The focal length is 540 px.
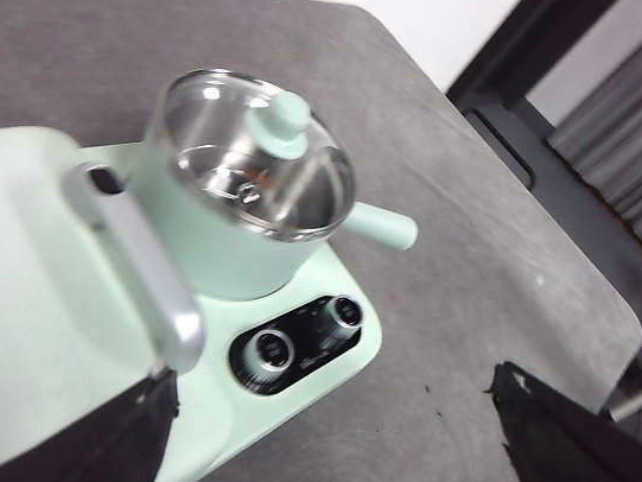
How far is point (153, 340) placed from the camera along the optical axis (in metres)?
0.321

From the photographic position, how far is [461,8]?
134.9cm

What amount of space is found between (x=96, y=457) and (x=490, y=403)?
0.547m

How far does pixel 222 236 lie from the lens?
0.354 meters

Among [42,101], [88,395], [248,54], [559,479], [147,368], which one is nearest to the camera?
[559,479]

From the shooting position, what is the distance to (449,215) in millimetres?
760

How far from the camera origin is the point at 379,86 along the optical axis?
89.2 cm

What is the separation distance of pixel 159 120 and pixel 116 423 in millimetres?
298

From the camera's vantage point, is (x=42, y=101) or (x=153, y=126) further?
(x=42, y=101)

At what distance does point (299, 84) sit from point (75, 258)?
506 mm

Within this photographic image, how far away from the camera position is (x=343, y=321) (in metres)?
0.431

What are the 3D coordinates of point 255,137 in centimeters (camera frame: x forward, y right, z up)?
(37.4, -4.5, 7.1)

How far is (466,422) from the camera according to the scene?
1.762 feet

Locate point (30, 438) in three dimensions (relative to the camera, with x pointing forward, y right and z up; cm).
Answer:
(26.4, -14.0, -9.6)

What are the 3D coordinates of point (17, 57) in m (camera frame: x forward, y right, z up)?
(0.529, -0.290, 0.175)

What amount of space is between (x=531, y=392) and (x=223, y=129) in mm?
363

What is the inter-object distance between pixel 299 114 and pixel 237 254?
106mm

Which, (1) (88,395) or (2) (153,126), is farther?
(2) (153,126)

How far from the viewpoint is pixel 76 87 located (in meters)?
0.544

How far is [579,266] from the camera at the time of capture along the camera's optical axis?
2.851ft

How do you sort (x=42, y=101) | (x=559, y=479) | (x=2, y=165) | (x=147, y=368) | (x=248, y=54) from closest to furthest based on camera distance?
(x=559, y=479) → (x=147, y=368) → (x=2, y=165) → (x=42, y=101) → (x=248, y=54)

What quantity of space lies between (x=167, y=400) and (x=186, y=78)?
1.073 ft

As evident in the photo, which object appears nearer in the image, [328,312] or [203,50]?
[328,312]
